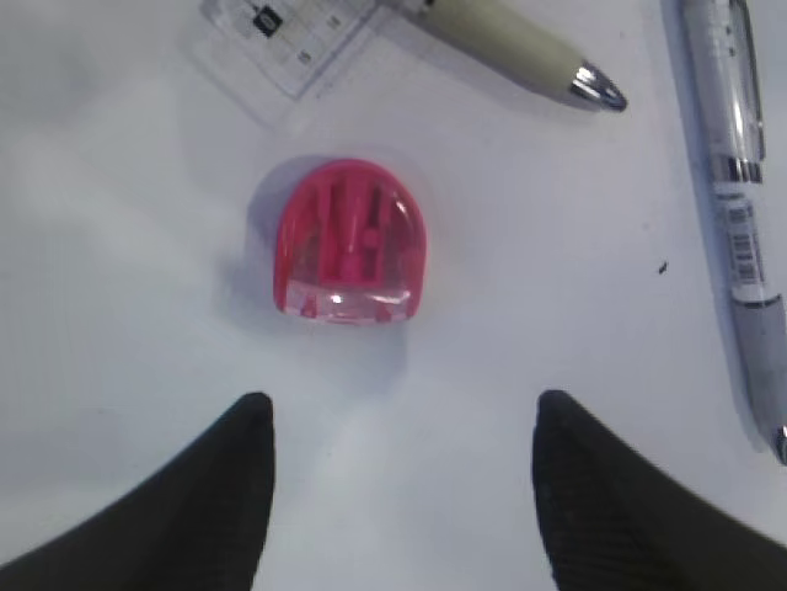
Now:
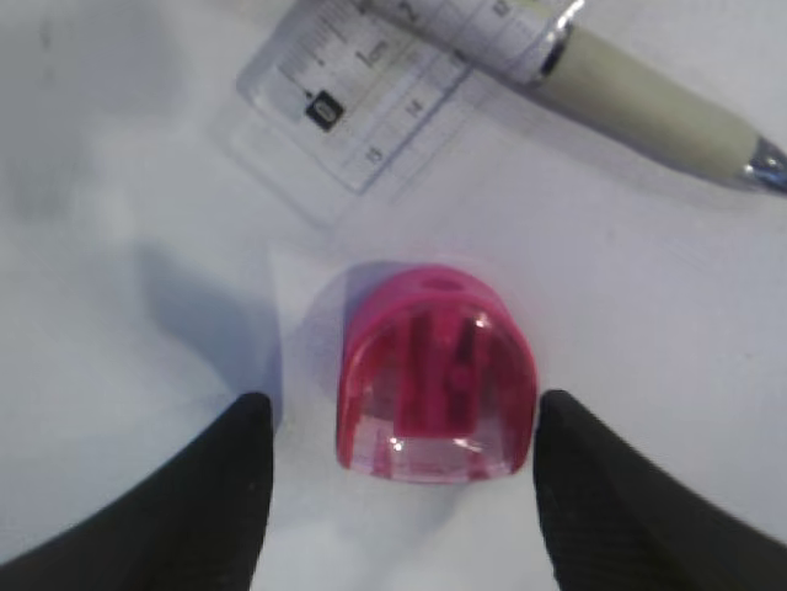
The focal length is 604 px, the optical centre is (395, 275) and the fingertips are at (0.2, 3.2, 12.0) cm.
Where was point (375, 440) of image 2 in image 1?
[304, 290]
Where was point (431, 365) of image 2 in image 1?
[346, 226]
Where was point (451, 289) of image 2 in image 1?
[362, 163]
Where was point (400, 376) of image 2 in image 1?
[322, 235]
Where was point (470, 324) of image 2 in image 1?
[376, 192]
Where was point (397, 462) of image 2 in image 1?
[321, 307]
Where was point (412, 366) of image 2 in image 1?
[331, 227]
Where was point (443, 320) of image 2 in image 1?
[355, 188]
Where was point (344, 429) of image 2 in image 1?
[280, 280]
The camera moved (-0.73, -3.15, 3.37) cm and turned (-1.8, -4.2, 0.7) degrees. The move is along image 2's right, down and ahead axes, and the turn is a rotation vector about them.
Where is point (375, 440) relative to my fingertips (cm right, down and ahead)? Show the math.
Same point in image 1: (304, 290)
Lens distortion: small
With the camera's turn undone = (304, 290) rotated by (1.8, 4.2, -0.7) degrees = (349, 272)
Shift in y = 272 - 440 = -168 px
Pixels from centre = 272 - 275 = -3 px
Depth = (focal length * move down - pixels from centre * move ahead) / shift = (604 * (-3.15) - (-3) * 3.37) / (-168) = (-1902.6 - (-10.11)) / (-168) = -1892.49 / (-168) = 11.3 cm
Right of the camera = (x - centre x) * depth / focal length = (375 - 395) * 11.3 / 604 = -0.4 cm
Down from the camera = (y - centre y) * depth / focal length = (440 - 275) * 11.3 / 604 = 3.1 cm
From the fingertips = (right, down, depth) - fingertips = (-0.4, 3.1, 11.3) - (0.2, 3.2, 12.0) = (-0.6, -0.1, -0.7) cm
Between the fingers? yes
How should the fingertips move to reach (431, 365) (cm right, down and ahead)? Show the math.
Same point in image 1: (346, 226)
Lens distortion: small
With the camera's turn undone = (346, 226) rotated by (1.8, 4.2, -0.7) degrees = (390, 207)
Shift in y = 207 - 365 = -158 px
Pixels from centre = 207 - 275 = -68 px
Depth = (focal length * move down - pixels from centre * move ahead) / shift = (604 * (-3.15) - (-68) * 3.37) / (-158) = (-1902.6 - (-229.16)) / (-158) = -1673.44 / (-158) = 10.6 cm
Right of the camera = (x - centre x) * depth / focal length = (431 - 395) * 10.6 / 604 = 0.6 cm
Down from the camera = (y - centre y) * depth / focal length = (365 - 275) * 10.6 / 604 = 1.6 cm
From the fingertips = (right, down, depth) - fingertips = (0.6, 1.6, 10.6) - (0.2, 3.2, 12.0) = (0.4, -1.6, -1.4) cm
Between the fingers? no
